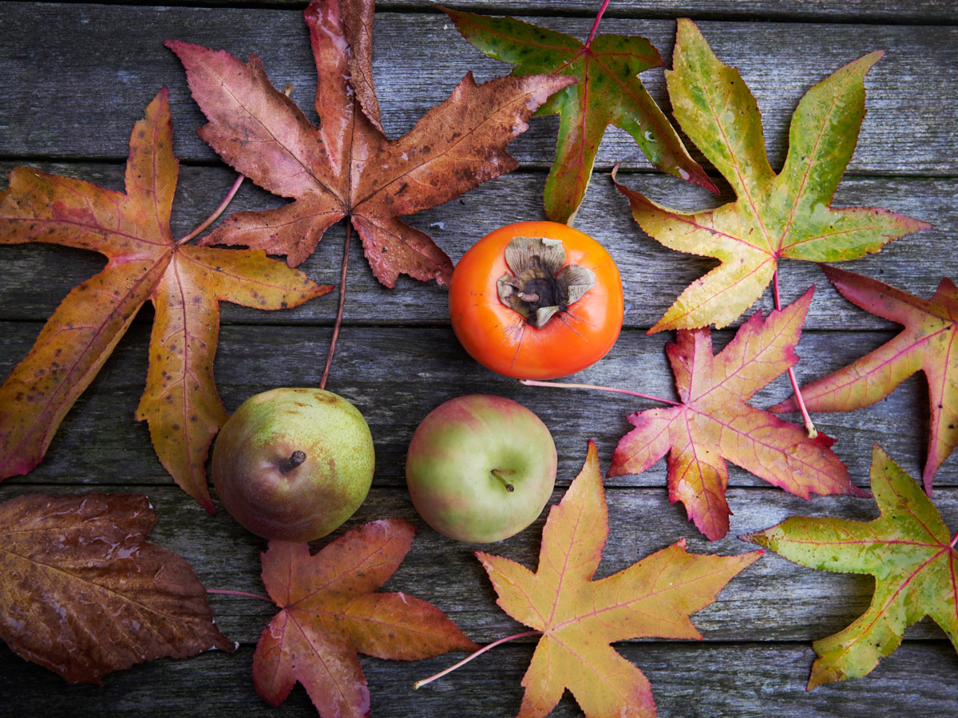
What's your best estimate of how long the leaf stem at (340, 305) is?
About 0.077 metres
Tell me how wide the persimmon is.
About 0.068 metres
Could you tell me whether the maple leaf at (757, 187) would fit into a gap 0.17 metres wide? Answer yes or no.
Yes
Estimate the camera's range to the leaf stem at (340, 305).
About 0.305 metres
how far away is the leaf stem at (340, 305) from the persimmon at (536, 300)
About 0.093 metres
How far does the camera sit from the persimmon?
About 0.266 metres
